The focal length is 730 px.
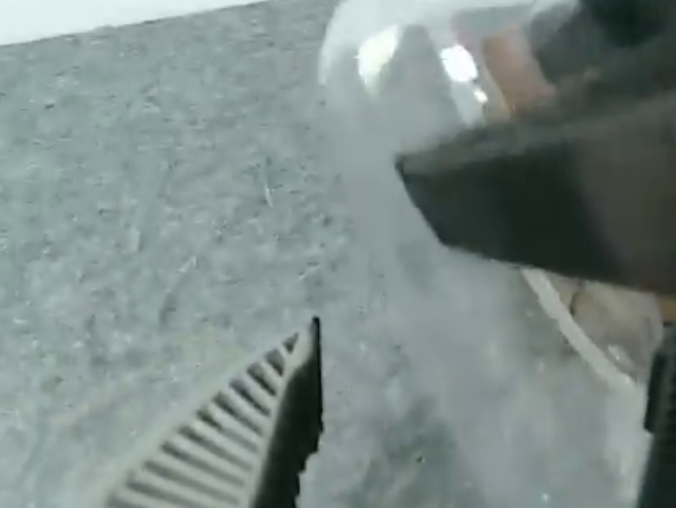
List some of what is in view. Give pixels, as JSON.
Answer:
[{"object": "bottle", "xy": [391, 133]}]

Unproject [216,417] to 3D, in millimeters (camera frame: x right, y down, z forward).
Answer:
(-16, 22, 102)

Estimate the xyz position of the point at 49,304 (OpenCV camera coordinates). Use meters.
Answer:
(-0.103, 0.018, 0.275)

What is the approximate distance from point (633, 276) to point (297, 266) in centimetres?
20.3

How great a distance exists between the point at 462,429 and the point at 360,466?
34 mm

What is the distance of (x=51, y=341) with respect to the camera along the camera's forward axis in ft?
0.872

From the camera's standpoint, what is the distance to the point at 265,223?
11.48 inches

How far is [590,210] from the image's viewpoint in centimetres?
7.8

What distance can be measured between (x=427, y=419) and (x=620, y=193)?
0.564ft

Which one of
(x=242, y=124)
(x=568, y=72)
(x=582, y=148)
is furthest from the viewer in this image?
(x=242, y=124)

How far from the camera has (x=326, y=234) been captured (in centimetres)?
28.5

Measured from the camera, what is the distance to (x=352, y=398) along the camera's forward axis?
24.2cm

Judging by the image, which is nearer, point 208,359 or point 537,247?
point 537,247

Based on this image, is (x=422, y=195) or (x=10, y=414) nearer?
(x=422, y=195)

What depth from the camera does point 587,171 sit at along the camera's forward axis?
0.075 meters

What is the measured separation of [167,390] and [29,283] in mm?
75

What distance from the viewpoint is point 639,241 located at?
2.96 inches

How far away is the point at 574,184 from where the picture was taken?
0.077m
